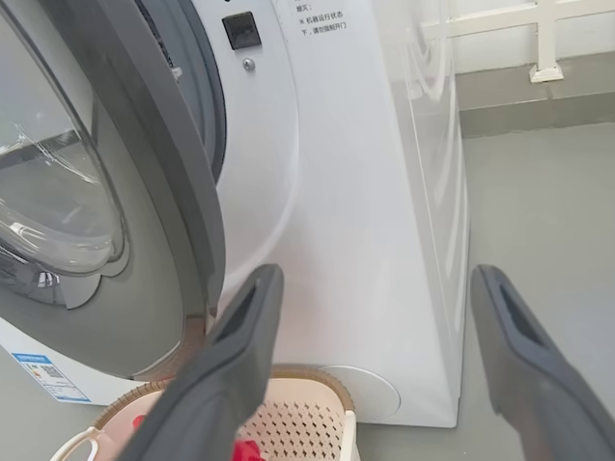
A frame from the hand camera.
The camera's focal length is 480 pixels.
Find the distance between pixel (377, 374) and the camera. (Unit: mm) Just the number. 458
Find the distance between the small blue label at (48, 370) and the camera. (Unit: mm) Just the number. 657
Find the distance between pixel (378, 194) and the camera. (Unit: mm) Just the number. 329
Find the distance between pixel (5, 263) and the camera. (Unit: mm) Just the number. 462
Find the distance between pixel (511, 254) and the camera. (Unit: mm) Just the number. 703
